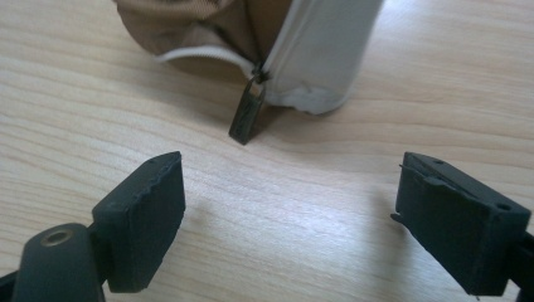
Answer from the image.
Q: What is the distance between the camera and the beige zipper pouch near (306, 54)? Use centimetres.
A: 9.6 centimetres.
